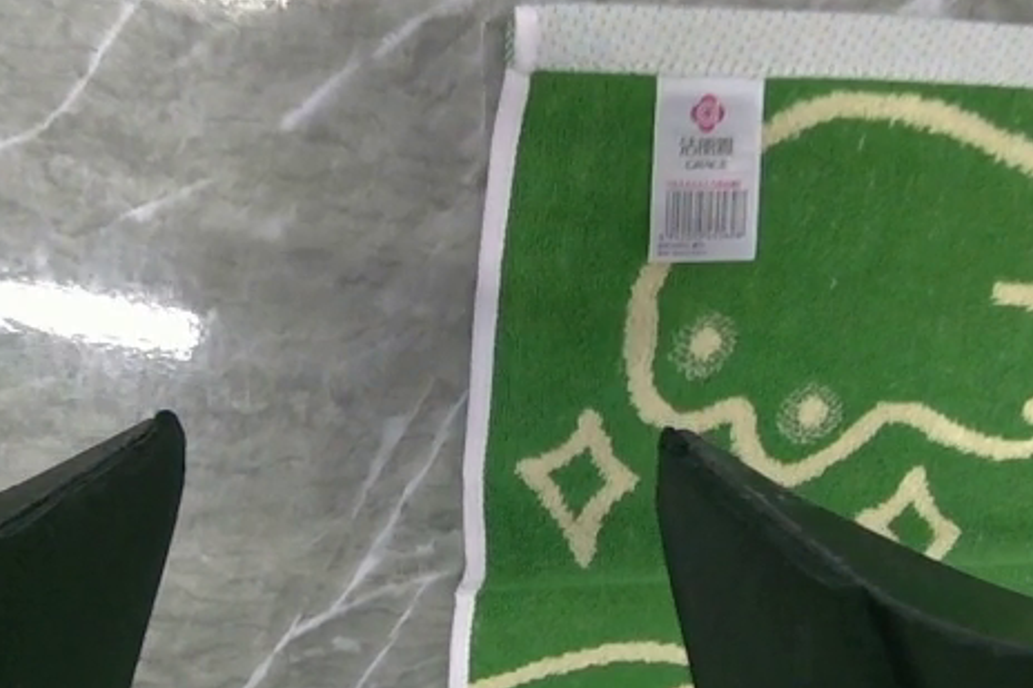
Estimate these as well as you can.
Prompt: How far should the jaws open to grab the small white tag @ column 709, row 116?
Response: 3.1 cm.

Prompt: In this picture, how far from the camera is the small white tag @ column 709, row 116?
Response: 23.2 cm.

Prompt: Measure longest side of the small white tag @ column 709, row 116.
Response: 4.9 cm.

